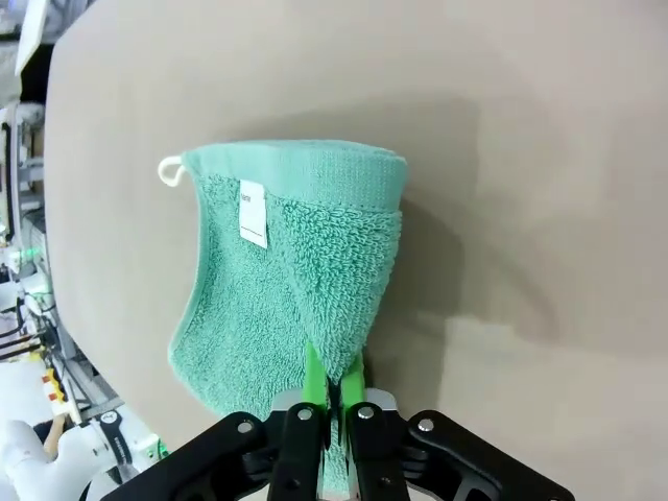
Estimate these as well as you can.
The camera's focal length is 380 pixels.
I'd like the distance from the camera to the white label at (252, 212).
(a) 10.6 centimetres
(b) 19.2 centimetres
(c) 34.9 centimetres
(b) 19.2 centimetres
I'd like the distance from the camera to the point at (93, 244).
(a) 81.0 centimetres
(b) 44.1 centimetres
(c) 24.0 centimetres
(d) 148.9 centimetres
(b) 44.1 centimetres
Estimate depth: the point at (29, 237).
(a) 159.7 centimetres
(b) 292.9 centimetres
(a) 159.7 centimetres
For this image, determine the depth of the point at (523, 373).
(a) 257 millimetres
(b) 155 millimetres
(b) 155 millimetres
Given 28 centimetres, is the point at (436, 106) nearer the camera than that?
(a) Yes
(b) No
(a) Yes
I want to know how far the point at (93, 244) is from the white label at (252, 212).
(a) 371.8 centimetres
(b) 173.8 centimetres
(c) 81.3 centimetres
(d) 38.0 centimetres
(d) 38.0 centimetres
